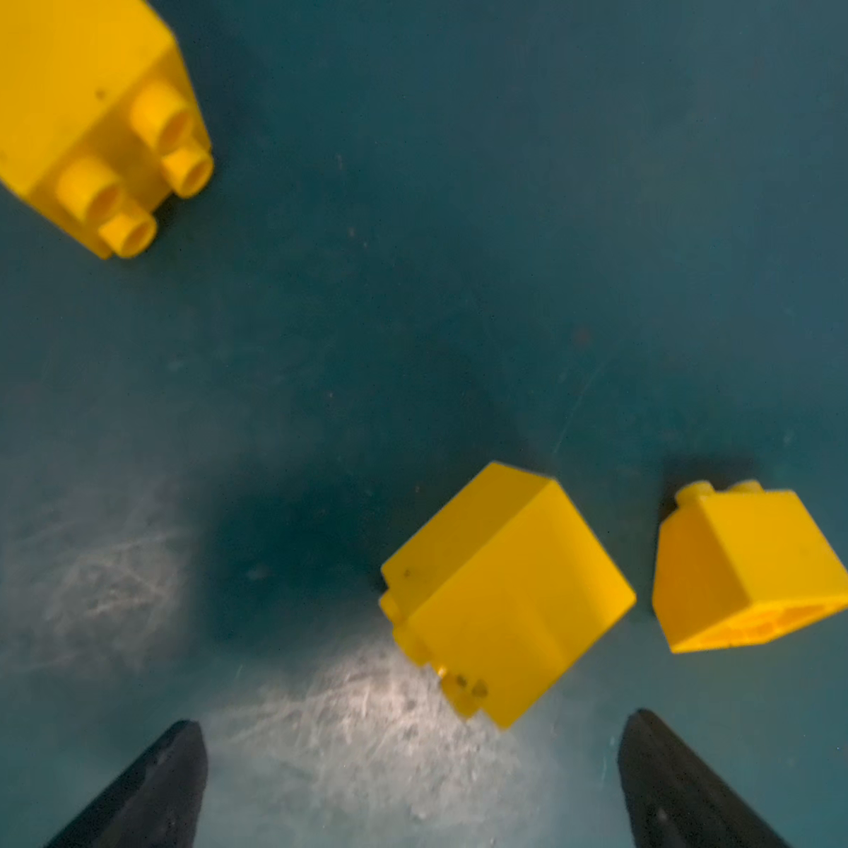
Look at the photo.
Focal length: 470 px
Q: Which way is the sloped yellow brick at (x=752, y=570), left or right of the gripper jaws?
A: Right
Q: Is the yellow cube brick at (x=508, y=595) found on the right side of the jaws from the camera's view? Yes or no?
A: Yes
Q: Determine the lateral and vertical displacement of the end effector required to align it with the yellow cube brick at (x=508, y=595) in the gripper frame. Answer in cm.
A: 1.9 centimetres right / 2.2 centimetres up
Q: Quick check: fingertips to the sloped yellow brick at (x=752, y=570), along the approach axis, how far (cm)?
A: 2.4 centimetres
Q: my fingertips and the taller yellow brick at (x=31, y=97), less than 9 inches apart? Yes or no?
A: Yes
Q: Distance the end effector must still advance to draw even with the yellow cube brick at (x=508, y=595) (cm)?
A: 0.7 centimetres
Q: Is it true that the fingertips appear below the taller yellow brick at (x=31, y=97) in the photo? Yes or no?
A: Yes
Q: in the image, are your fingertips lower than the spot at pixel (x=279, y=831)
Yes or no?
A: No
